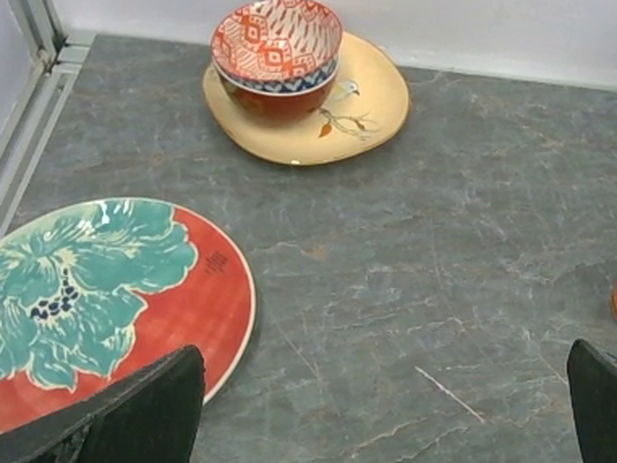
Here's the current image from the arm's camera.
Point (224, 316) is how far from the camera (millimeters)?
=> about 496 millimeters
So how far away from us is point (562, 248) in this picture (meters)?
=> about 0.561 meters
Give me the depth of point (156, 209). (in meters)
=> about 0.551 meters
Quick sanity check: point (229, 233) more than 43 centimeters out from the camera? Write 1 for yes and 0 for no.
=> 1
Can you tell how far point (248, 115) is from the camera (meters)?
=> about 0.617 meters
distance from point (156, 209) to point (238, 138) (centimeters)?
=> about 10.6 centimeters
